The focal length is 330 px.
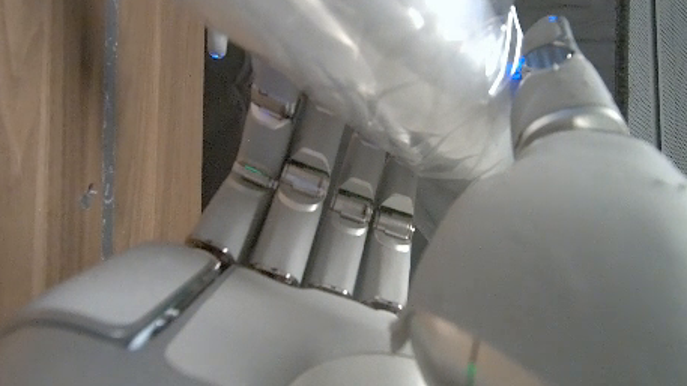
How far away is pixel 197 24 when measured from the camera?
574 mm

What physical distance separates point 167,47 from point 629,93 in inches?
34.35

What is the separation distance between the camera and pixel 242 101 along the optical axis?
605mm

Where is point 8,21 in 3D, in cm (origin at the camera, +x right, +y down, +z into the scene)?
(-21.4, -10.1, 23.2)

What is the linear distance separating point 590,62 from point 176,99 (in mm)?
792

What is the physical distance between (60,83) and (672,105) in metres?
1.479

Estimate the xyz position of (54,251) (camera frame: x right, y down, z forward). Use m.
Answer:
(-0.218, 0.042, 0.262)

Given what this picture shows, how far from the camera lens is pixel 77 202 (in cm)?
28.8

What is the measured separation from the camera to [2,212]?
0.725ft

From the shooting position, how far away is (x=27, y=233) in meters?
0.239

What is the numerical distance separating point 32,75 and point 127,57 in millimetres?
129

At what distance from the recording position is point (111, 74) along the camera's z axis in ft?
1.118

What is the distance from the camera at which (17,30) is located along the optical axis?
0.780 ft

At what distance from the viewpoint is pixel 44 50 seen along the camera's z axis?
0.259 m

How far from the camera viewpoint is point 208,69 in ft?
1.990

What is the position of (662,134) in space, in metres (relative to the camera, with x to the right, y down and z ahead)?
(1.007, -0.170, 1.017)
